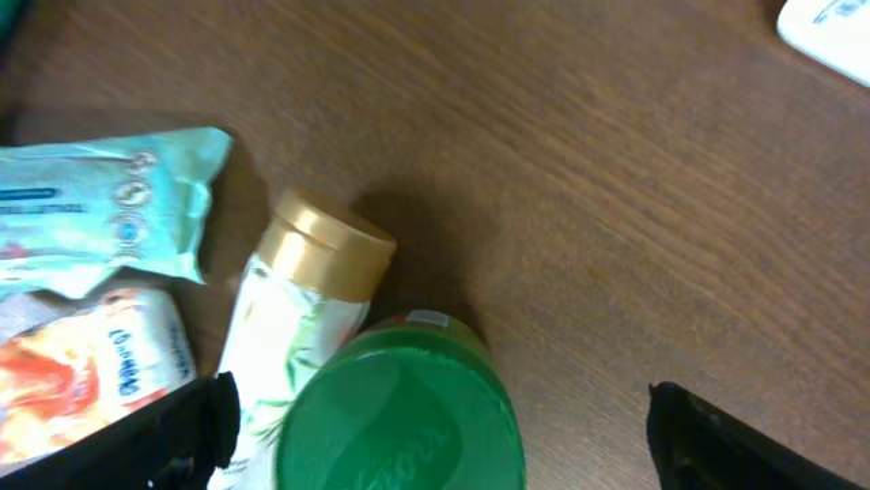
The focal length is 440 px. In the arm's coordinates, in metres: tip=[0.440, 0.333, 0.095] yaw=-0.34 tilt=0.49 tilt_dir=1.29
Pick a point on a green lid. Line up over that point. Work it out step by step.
Green lid: at (400, 422)
Spot straight below the gripper: (432, 384)
Error right in the image ≈ -0.008 m
Error up in the image ≈ -0.009 m
Image right, in the arm's axes = (cos(yaw), sin(yaw)) = (cos(-0.34), sin(-0.34)) = (0.943, -0.333)
Image up, in the arm's axes = (-sin(yaw), cos(yaw)) = (0.333, 0.943)
Move = error right × image right + error up × image up = -0.008 × (0.943, -0.333) + (-0.009) × (0.333, 0.943) = (-0.011, -0.006) m
Target = tip + move = (0.440, 0.333) + (-0.011, -0.006) = (0.429, 0.327) m
Length of the move = √((-0.011)² + (-0.006)²) = 0.013 m
Lined up to begin with (within 0.02 m)? 0.013 < 0.02, so yes
